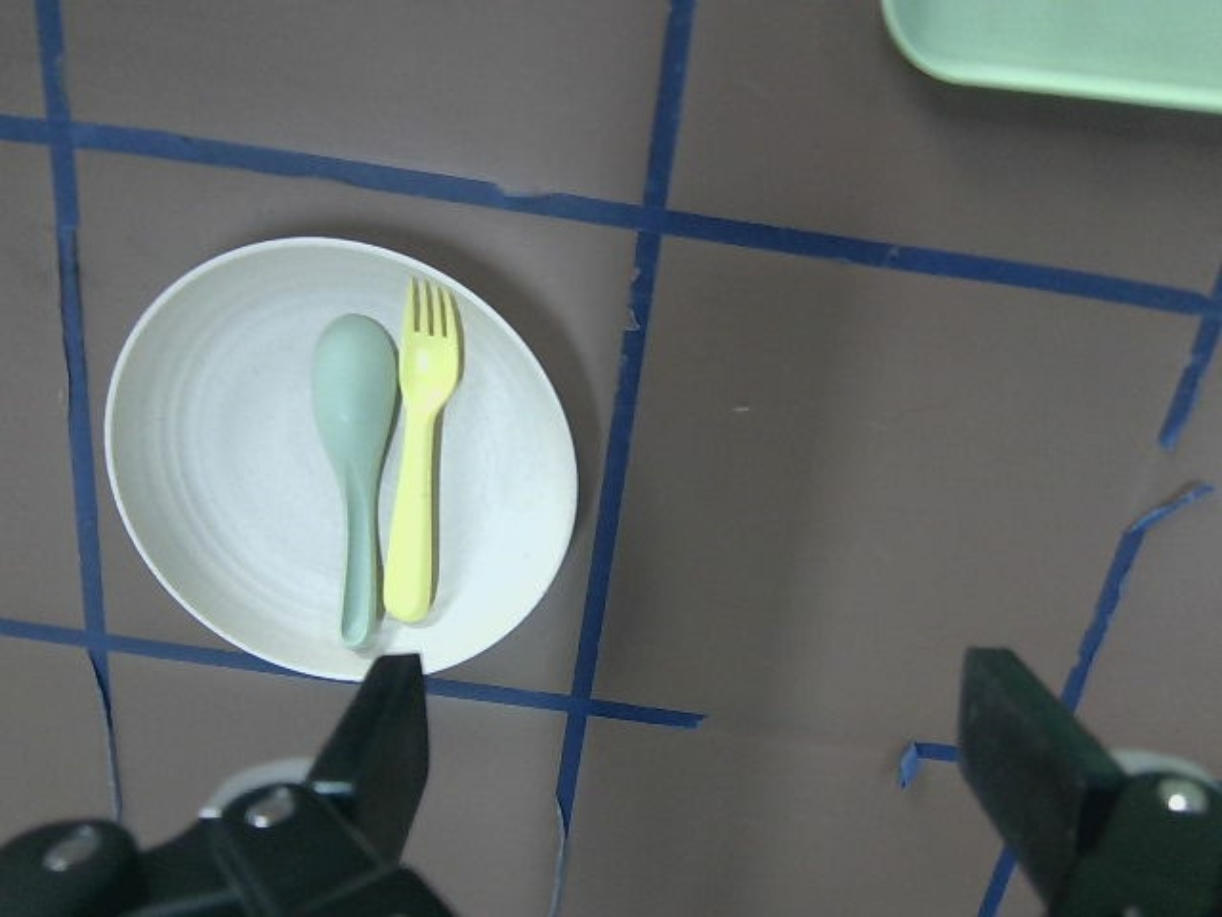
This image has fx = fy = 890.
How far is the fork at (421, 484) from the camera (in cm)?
40.2
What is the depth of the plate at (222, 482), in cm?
37.3
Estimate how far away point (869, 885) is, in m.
0.476
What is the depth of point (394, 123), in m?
0.351
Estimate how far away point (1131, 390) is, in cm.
38.3
